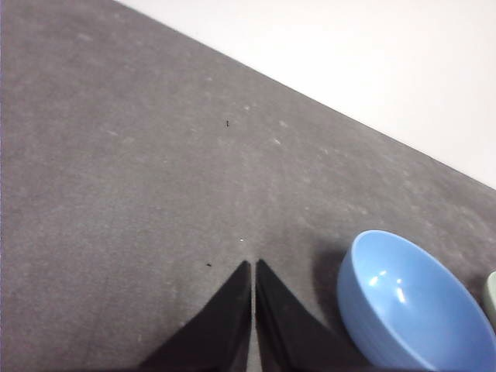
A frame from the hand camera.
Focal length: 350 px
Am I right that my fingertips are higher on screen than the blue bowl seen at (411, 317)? yes
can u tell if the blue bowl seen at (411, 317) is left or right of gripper right
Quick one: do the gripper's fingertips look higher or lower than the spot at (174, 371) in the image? higher
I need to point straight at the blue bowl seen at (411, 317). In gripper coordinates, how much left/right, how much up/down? 140 mm right, then 150 mm down
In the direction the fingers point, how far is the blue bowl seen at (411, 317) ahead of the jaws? 151 mm
